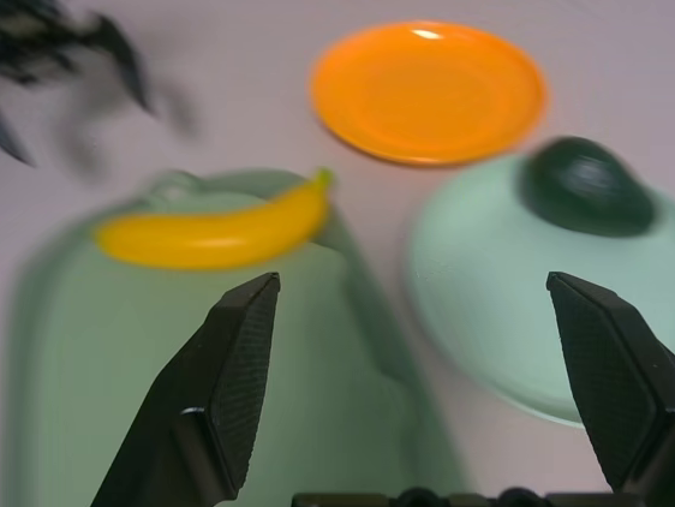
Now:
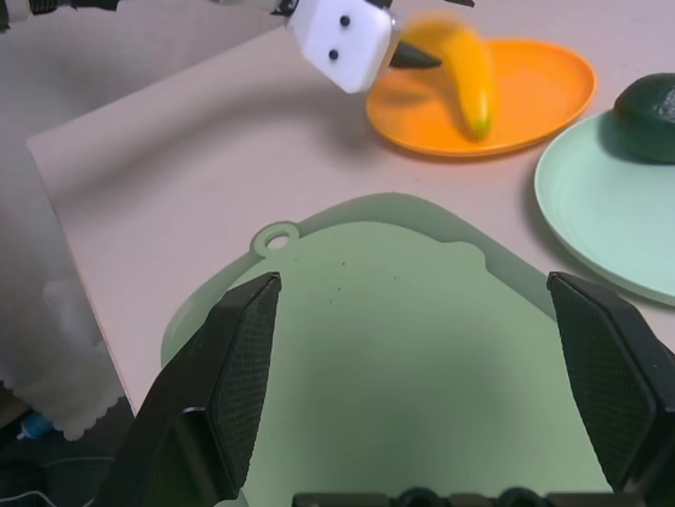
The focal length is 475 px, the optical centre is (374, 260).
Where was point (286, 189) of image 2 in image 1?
[207, 135]
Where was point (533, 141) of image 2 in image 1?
[454, 162]
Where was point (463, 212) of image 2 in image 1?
[353, 217]
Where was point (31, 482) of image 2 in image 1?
out of view
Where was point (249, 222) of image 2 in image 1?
[157, 162]
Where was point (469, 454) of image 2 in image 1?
hidden
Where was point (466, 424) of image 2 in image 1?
hidden
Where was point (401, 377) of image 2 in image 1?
hidden
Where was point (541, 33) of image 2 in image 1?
[535, 33]
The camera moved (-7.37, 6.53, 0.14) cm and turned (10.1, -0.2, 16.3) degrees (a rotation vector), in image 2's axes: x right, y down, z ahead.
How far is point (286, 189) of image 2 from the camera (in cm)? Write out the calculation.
In image 1: (207, 135)
Lens distortion: small
Without the rotation = (207, 135) rotated by (-10.1, 0.2, -16.3) degrees = (196, 270)
Disparity in x = 196 − 286 = -90 px
Pixels from centre = 196 − 374 = -178 px
Depth = (focal length × move right − pixels from centre × move ahead) / disparity = (475 × (-7.37) − (-178) × 0.14) / (-90) = (-3500.75 − (-24.92)) / (-90) = -3475.83 / (-90) = 38.6 cm
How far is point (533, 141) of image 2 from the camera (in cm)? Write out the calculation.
In image 1: (454, 162)
Lens distortion: small
Without the rotation = (454, 162) rotated by (-10.1, 0.2, -16.3) degrees = (435, 228)
Disparity in x = 435 − 533 = -98 px
Pixels from centre = 435 − 374 = 61 px
Depth = (focal length × move right − pixels from centre × move ahead) / disparity = (475 × (-7.37) − 61 × 0.14) / (-98) = (-3500.75 − 8.54) / (-98) = -3509.29 / (-98) = 35.8 cm
